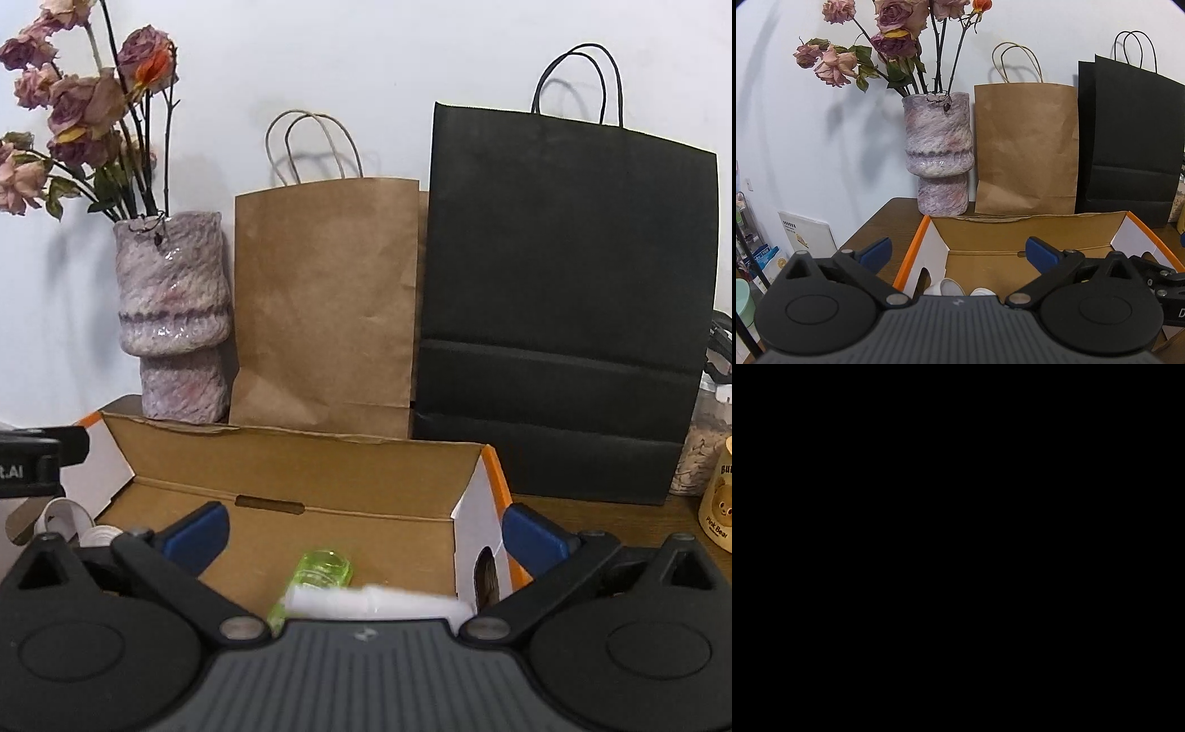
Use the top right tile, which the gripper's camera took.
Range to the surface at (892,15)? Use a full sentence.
From the lens, the surface at (892,15) is about 19.3 cm away.
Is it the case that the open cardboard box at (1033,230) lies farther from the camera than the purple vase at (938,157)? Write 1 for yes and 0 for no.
0
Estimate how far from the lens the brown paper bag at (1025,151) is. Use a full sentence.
From the lens, the brown paper bag at (1025,151) is about 37.6 cm away.
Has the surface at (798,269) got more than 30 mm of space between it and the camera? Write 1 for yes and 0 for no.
1
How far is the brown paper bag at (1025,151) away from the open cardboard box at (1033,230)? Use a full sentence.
The real-world distance between the brown paper bag at (1025,151) and the open cardboard box at (1033,230) is approximately 15.7 cm.
